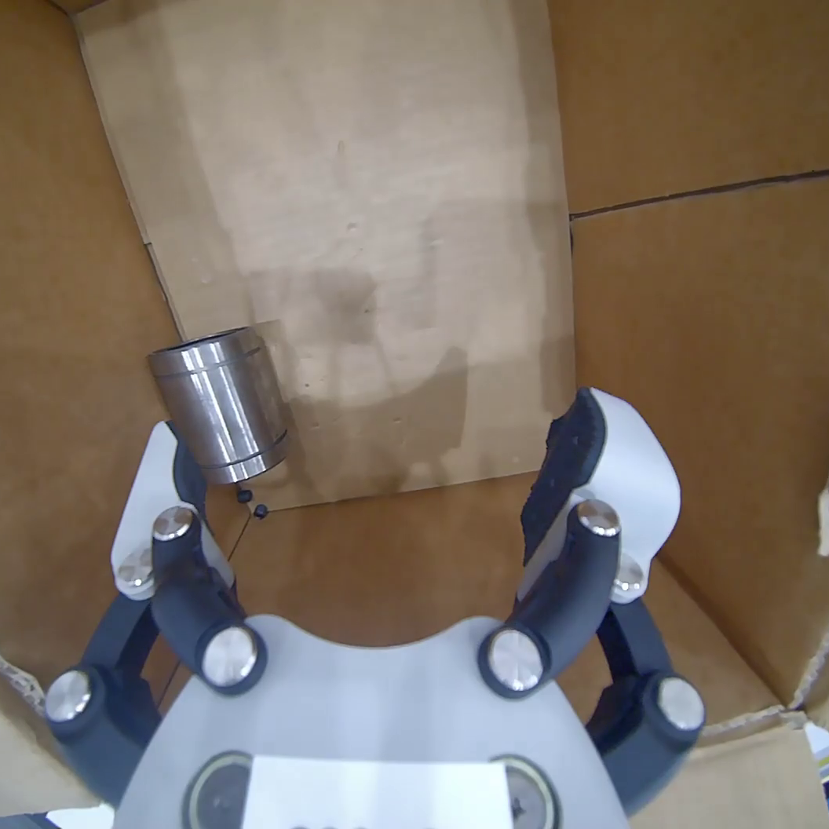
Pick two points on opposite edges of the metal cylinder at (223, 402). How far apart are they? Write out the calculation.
Physical size ~ 7.0 cm
Edges: (202, 338), (249, 477)
Size in pixels = sqrt((249 - 202)**2 + (477 - 338)**2) = 147 px
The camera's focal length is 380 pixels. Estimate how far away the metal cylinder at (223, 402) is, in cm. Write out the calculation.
Depth = focal length * physical size / size in pixels = 380 * 7.0 / 147 = 18.1 cm
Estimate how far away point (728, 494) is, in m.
0.12
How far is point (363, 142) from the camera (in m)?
0.18
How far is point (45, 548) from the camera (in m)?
0.11
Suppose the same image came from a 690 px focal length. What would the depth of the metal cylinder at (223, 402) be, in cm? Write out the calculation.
Depth = focal length * physical size / size in pixels = 690 * 7.0 / 147 = 32.9 cm
